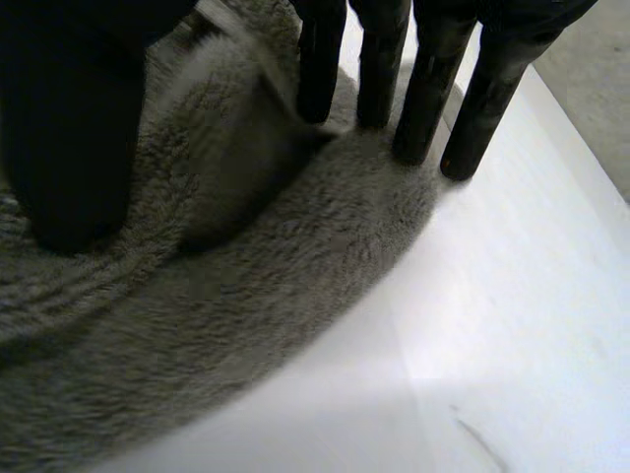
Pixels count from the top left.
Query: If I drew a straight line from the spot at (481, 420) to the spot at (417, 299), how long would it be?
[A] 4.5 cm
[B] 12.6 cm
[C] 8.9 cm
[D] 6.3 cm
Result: D
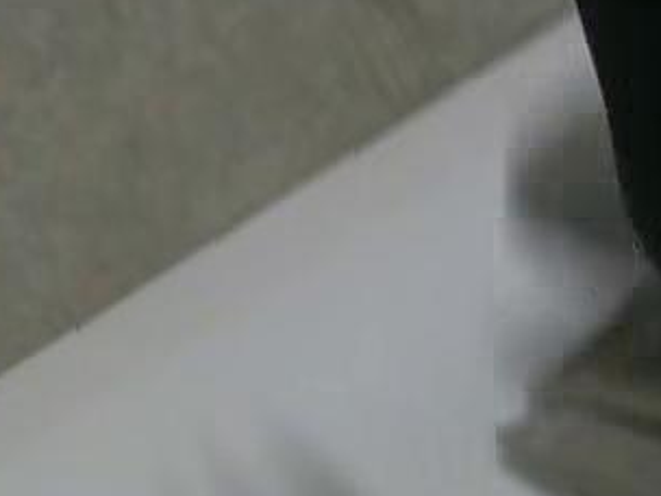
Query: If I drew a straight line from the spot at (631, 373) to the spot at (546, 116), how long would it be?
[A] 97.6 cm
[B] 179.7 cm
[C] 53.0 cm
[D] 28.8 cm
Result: D
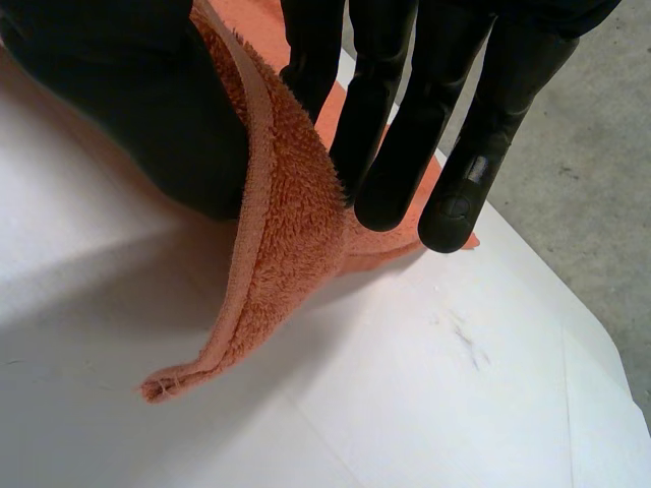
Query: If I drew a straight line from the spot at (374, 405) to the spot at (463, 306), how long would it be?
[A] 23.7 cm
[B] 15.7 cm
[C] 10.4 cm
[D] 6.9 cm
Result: B
